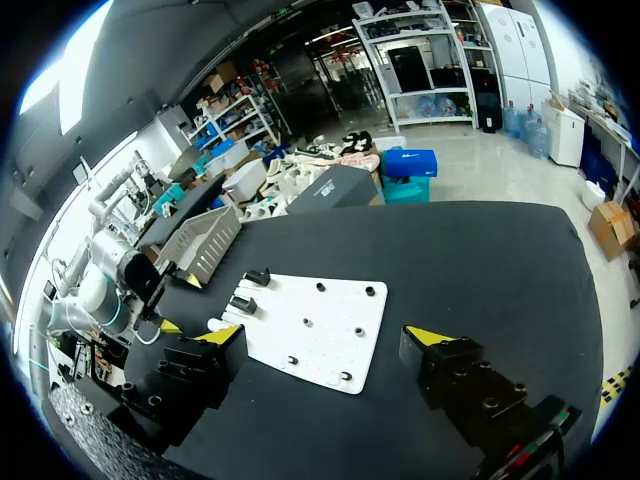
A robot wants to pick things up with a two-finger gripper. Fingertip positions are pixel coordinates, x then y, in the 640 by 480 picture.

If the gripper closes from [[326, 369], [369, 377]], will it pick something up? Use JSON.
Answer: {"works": true}

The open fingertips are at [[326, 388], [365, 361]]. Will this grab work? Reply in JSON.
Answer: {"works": false, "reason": "slips"}

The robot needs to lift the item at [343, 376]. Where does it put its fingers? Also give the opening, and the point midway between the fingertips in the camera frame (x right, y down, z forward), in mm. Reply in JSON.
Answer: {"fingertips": [[328, 363], [365, 388]], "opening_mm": 60, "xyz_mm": [26, 151, 223]}

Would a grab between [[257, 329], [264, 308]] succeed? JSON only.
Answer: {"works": false, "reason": "finger_hits_object"}

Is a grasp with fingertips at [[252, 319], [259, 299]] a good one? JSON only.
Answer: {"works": true}

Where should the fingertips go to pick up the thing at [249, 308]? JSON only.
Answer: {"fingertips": [[239, 319], [254, 295]]}

